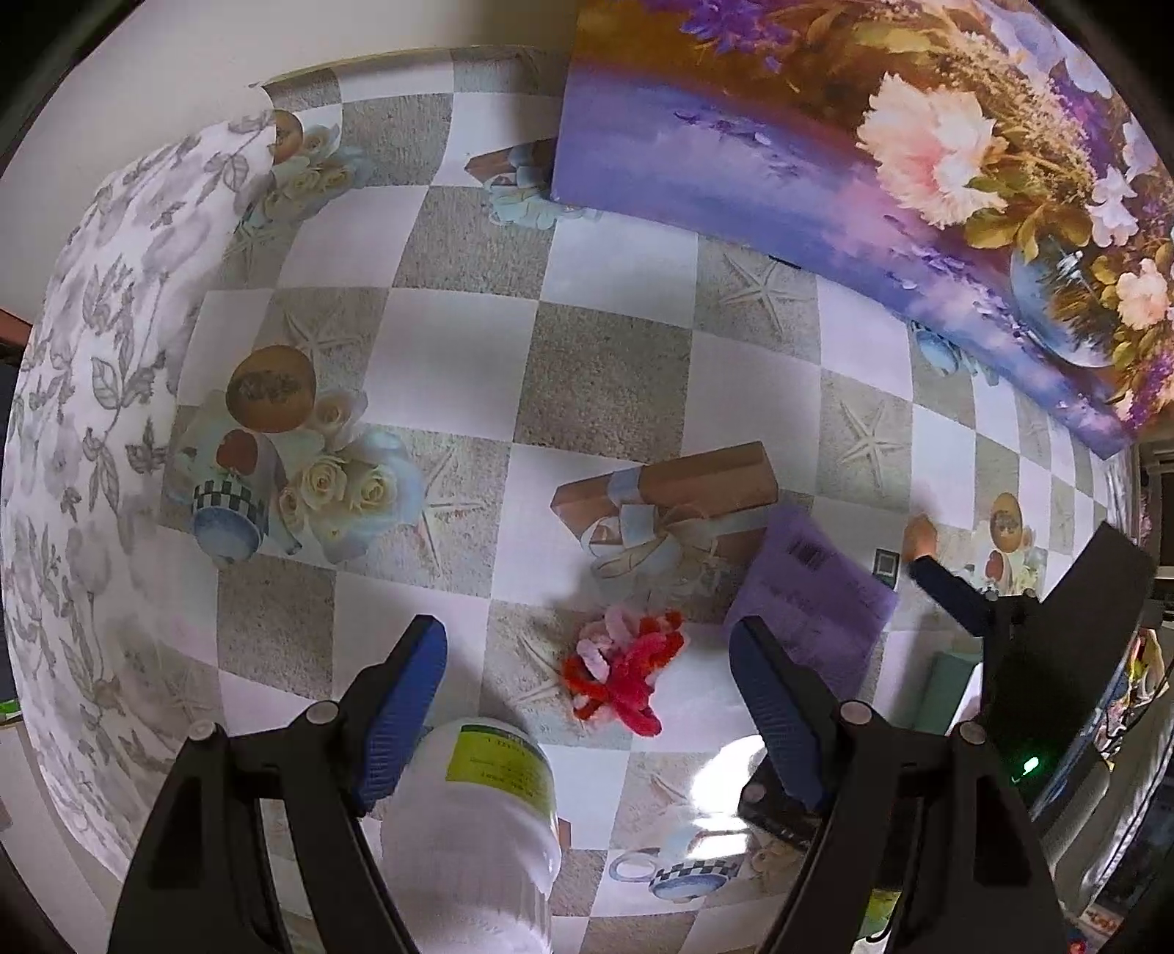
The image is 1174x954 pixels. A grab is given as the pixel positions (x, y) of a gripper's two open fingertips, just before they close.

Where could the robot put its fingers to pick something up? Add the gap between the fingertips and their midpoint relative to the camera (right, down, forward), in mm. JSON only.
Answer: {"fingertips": [[591, 590], [652, 742]], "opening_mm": 73, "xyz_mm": [15, 67, 170]}

